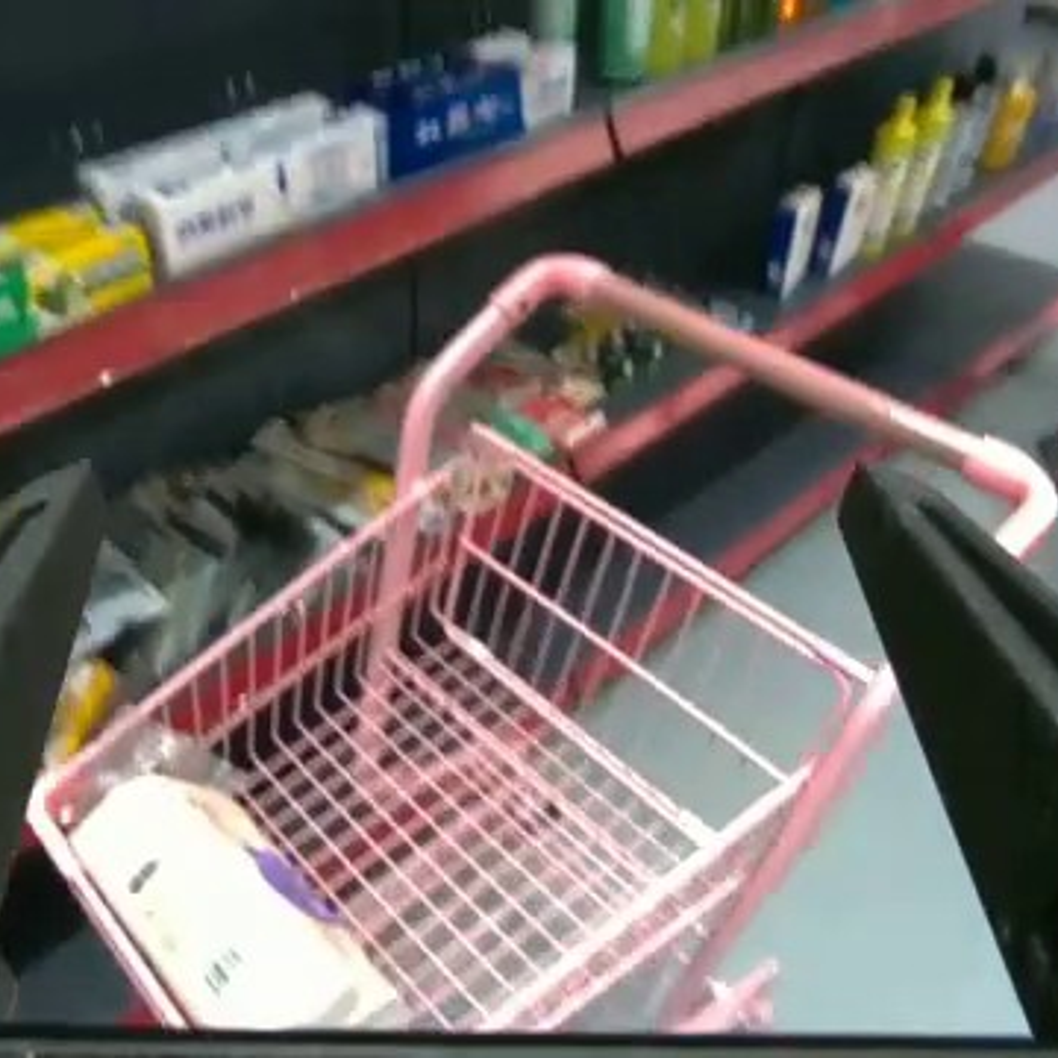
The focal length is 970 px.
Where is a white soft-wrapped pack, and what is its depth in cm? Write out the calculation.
Location: (207, 883)
Edge pixels: (163, 978), (271, 884)
Size in pixels = sqrt((271 - 163)^2 + (978 - 884)^2) = 143 px
Actual size ≈ 7.7 cm
Depth = focal length * actual size / size in pixels = 970 * 7.7 / 143 = 52.2 cm
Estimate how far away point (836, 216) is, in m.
1.352
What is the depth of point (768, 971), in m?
0.991
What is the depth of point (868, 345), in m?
1.973
